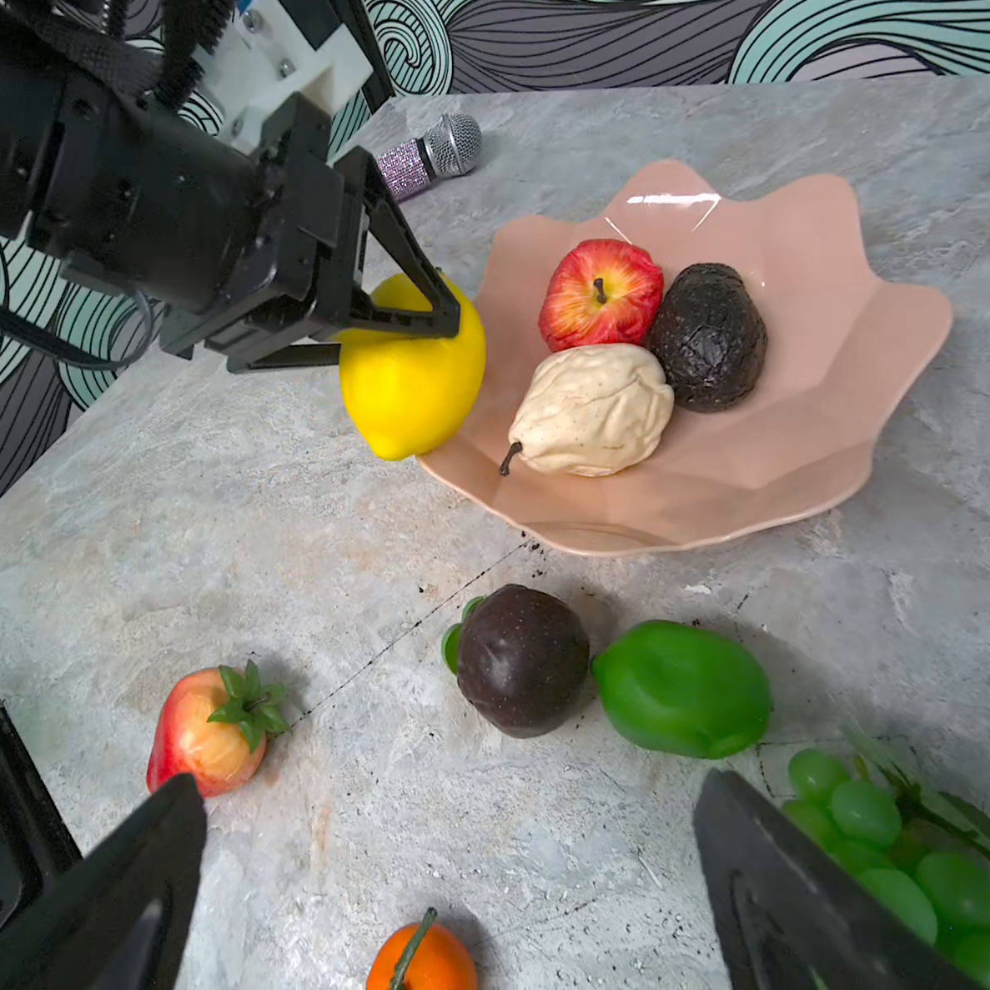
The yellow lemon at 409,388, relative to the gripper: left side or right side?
Left.
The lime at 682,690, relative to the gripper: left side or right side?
Right.
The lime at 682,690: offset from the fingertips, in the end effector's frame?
Right 3.5 inches, down 2.9 inches, forward 3.7 inches.
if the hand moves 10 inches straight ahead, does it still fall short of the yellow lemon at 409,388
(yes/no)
No.
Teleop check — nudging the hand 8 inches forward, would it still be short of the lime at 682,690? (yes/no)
No.
